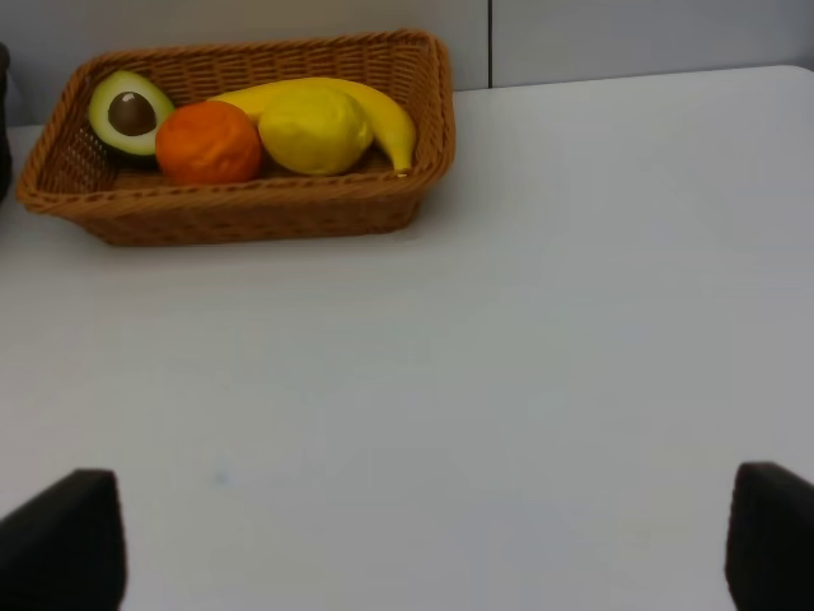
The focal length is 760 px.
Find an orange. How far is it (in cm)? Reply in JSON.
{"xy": [207, 143], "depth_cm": 53.8}
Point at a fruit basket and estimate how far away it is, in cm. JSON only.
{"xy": [71, 178], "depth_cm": 56.4}
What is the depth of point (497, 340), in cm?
48.0
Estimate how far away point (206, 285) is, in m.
0.537
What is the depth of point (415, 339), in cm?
48.6
